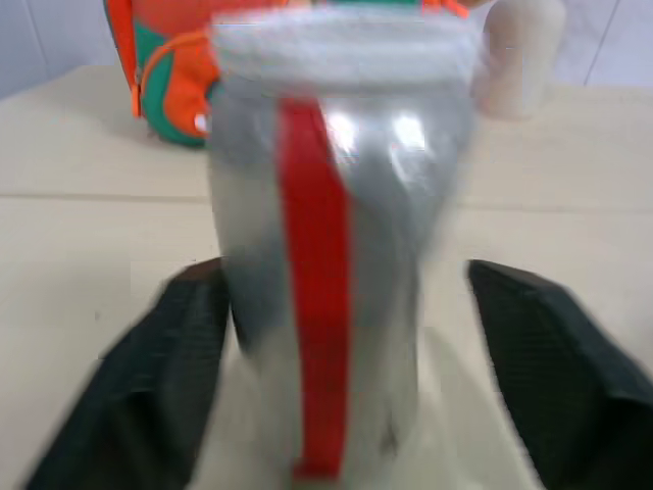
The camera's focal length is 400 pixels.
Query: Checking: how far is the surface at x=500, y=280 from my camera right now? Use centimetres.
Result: 8.6
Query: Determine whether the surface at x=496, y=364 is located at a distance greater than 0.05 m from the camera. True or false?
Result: true
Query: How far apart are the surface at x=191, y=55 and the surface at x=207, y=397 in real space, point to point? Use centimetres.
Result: 26.0
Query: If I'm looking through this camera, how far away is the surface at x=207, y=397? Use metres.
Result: 0.072
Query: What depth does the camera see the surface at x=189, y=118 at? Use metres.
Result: 0.285
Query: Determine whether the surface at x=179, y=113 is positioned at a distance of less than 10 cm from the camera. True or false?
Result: false
